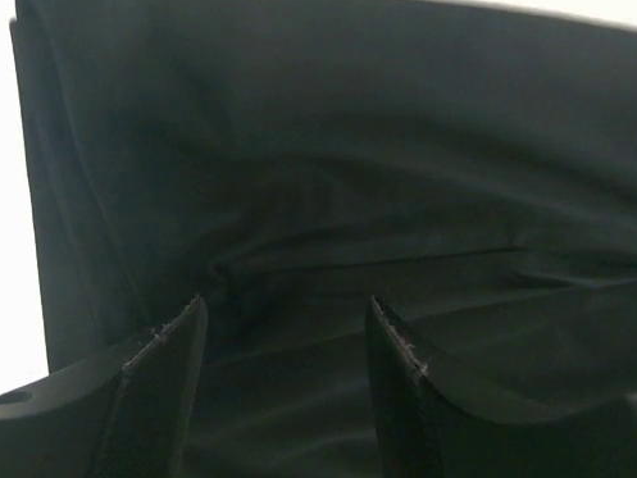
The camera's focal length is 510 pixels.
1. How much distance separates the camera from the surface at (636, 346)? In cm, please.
About 26.8 centimeters
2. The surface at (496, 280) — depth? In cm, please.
About 22.4 centimeters
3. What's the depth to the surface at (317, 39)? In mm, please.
About 163 millimeters
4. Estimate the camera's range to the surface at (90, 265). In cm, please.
About 16.0 centimeters
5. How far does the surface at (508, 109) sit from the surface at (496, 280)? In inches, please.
About 2.9 inches
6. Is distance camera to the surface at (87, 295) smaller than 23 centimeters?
Yep
